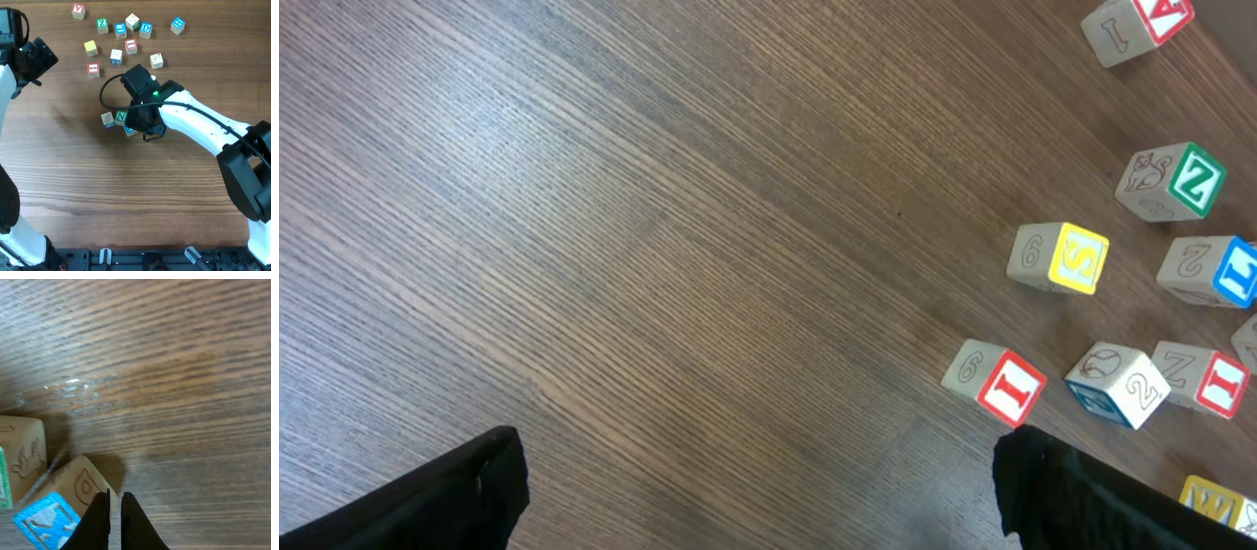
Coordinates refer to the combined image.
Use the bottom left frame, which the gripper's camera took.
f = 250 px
Camera distance of the blue cube near 49,521? I need it in centimetres.
Answer:
about 9.8 cm
Exercise: find the lateral displacement from the fingertips to the blue cube near 49,521. I need it in centimetres.
Answer:
2.6 cm left
If I want the jaws centered on the blue cube near 49,521 vertically in the wrist view, how far up or down do I go? I need it in centimetres.
Answer:
1.0 cm down
